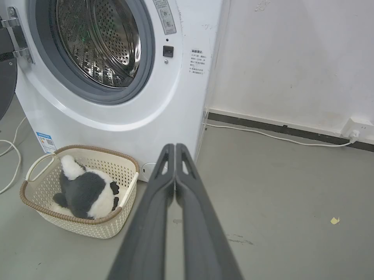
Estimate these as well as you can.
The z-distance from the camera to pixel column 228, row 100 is one thousand eight millimetres.
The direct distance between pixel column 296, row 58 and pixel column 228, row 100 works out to three hundred thirty-two millimetres.
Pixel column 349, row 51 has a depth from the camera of seven hundred seventy-three millimetres.
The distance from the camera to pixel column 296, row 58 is eight hundred twenty-seven millimetres.
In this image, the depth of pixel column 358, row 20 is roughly seven hundred five millimetres.
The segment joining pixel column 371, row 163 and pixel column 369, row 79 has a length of three hundred ninety-four millimetres.
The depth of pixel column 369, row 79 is eight hundred seventeen millimetres.
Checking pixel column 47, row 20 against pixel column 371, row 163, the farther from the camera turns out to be pixel column 371, row 163.
